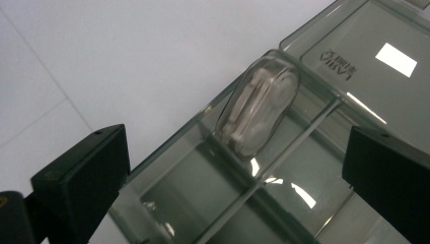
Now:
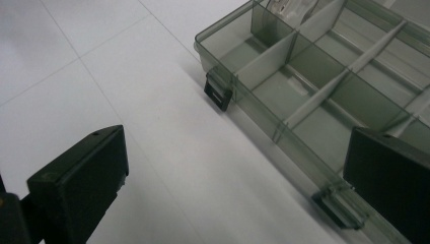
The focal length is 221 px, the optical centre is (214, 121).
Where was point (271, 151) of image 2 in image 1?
out of view
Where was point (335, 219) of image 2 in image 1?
out of view
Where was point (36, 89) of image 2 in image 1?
out of view
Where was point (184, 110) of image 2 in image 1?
out of view
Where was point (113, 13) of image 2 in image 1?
[13, 97]
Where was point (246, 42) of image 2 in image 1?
[198, 149]
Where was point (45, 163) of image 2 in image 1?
out of view
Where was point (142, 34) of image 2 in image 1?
[53, 133]
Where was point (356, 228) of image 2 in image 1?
out of view
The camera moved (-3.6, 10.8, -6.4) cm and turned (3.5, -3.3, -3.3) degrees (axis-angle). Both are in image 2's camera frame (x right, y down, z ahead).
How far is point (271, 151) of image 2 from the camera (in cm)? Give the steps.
Same point in image 1: out of view, so can't triangulate
Depth by eye ≈ 17.6 cm
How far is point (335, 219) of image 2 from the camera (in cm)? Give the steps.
Same point in image 1: out of view, so can't triangulate
Depth by eye ≈ 14.2 cm
